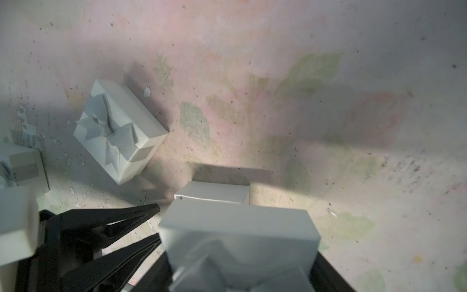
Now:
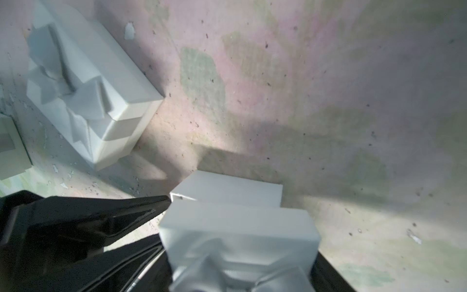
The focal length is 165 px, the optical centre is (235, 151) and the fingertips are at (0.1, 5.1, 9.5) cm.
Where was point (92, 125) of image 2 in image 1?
[122, 152]
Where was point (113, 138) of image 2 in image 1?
[135, 160]
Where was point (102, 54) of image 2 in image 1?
[132, 108]
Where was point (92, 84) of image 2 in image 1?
[127, 127]
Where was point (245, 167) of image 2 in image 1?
[224, 176]
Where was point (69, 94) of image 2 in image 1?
[111, 134]
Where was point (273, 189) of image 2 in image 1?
[244, 189]
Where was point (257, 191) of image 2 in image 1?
[232, 190]
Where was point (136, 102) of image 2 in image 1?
[153, 136]
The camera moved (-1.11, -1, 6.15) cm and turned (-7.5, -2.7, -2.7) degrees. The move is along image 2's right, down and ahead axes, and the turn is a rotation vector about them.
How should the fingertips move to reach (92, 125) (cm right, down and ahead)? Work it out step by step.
Same point in image 1: (122, 152)
Lens distortion: small
Corrected for the turn = (122, 152) rotated by (7.5, 2.7, 2.7) degrees = (133, 126)
Disparity in x = 133 - 92 = 41 px
Pixels from centre = 133 - 235 = -102 px
Depth = (focal length · move right - pixels from centre · move ahead) / disparity = (165 · (-1.11) - (-102) · 6.15) / 41 = (-183.15 - (-627.3)) / 41 = 444.15 / 41 = 10.8 cm
Right of the camera = (x - centre x) · depth / focal length = (92 - 235) · 10.8 / 165 = -9.4 cm
Down from the camera = (y - centre y) · depth / focal length = (125 - 151) · 10.8 / 165 = -1.7 cm
From the fingertips = (right, down, depth) - fingertips = (-9.4, -1.7, 10.8) - (0.1, 5.1, 9.5) = (-9.5, -6.8, 1.3) cm
If I closed now, would that point be between the fingertips? no
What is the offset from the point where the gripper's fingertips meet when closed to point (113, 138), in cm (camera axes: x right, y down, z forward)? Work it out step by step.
Same point in image 1: (135, 160)
Lens distortion: small
Corrected for the turn = (135, 160) rotated by (7.5, 2.7, 2.7) degrees = (145, 134)
Disparity in x = 145 - 113 = 32 px
Pixels from centre = 145 - 235 = -90 px
Depth = (focal length · move right - pixels from centre · move ahead) / disparity = (165 · (-1.11) - (-90) · 6.15) / 32 = (-183.15 - (-553.5)) / 32 = 370.35 / 32 = 11.6 cm
Right of the camera ≈ -8.7 cm
Down from the camera ≈ -0.8 cm
From the fingertips = (right, down, depth) - fingertips = (-8.7, -0.8, 11.6) - (0.1, 5.1, 9.5) = (-8.8, -5.9, 2.1) cm
If I closed now, would that point be between the fingertips? no
